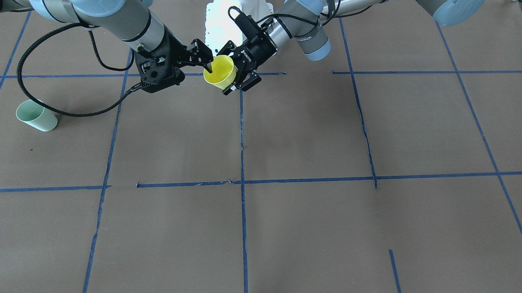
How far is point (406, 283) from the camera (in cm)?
74.3
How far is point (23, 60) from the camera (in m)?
0.97
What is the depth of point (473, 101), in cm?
99.7
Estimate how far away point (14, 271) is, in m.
0.71
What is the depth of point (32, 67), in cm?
96.4
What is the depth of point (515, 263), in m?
0.78
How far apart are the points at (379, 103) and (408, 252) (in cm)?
48.5
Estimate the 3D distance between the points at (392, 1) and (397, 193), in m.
0.83
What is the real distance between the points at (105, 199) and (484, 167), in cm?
114.7
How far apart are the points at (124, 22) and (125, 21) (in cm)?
0.3
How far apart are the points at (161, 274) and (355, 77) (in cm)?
88.0
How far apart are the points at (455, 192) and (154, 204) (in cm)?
88.9
